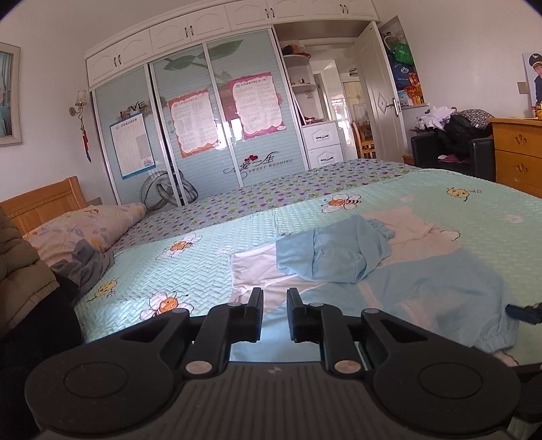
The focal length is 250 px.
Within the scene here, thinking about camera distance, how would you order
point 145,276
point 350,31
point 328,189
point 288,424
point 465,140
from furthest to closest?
point 350,31 → point 465,140 → point 328,189 → point 145,276 → point 288,424

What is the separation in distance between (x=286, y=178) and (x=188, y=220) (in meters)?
0.678

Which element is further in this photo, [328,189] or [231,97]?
[231,97]

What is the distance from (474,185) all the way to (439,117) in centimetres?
137.0

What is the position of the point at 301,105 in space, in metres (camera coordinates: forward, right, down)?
(2.754, 0.336, -1.548)

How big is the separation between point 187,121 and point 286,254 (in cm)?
225.8

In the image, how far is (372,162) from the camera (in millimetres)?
1403

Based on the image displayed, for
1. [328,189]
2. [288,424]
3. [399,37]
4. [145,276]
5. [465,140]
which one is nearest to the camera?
[288,424]

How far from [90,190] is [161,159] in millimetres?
799

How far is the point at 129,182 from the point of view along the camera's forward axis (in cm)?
236.5

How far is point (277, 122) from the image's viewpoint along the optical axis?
92.42 inches

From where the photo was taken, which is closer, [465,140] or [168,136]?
[465,140]

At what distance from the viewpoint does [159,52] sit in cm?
192.0

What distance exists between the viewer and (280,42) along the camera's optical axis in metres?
2.366

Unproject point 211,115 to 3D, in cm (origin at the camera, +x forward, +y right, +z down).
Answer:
(227.0, -61.0, -117.6)

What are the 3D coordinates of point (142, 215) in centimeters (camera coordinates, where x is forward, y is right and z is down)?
(162.4, -92.6, -13.8)

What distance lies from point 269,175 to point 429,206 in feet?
6.687

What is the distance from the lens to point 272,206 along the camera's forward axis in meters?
1.052

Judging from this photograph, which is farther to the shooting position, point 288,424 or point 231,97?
point 231,97

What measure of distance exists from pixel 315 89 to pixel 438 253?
2975mm

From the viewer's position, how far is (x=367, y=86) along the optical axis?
2.761 meters

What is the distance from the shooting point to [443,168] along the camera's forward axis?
149.0cm

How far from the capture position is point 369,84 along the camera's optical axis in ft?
8.811
